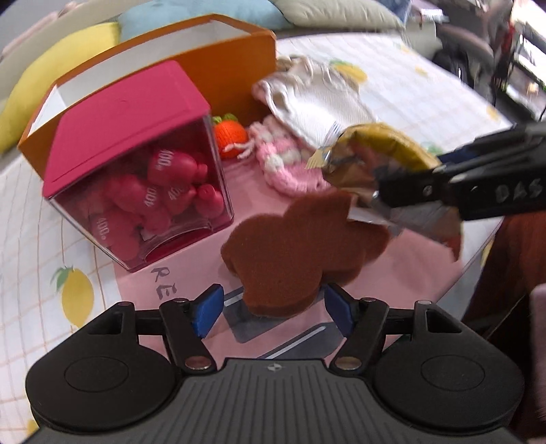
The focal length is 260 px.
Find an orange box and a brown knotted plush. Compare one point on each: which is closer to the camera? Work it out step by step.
Orange box: pixel (224, 54), depth ~ 19.9 cm
Brown knotted plush: pixel (281, 258), depth ~ 15.0 cm
Compare the depths: 15.0 < 19.9
Closer to the camera: brown knotted plush
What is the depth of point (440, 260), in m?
0.198
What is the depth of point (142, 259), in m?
0.196
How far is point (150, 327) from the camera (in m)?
0.087
